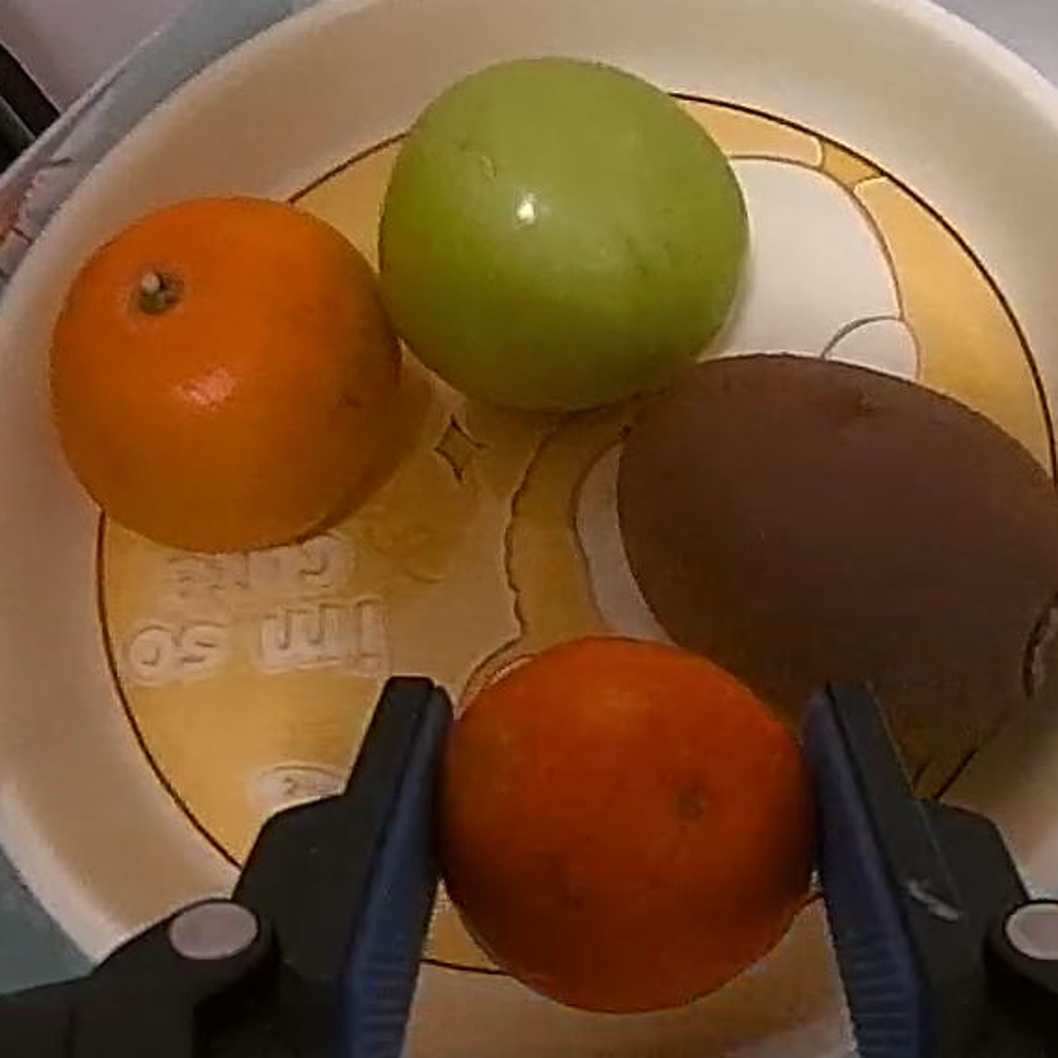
**Suppose the small orange seen at <218, 356> and the kiwi seen at <817, 523> swapped spots. In the image, which side of the kiwi seen at <817, 523> would the small orange seen at <218, 356> then be on: left or right?
A) right
B) left**
A

**Would it be wrong to deny that the small orange seen at <218, 356> is to the left of the green apple seen at <558, 222>, from the camera's perspective?
A) no
B) yes**
B

**If the image were flipped vertically, which would be further left, the green apple seen at <558, 222> or the kiwi seen at <817, 523>?
A) the green apple
B) the kiwi**
A

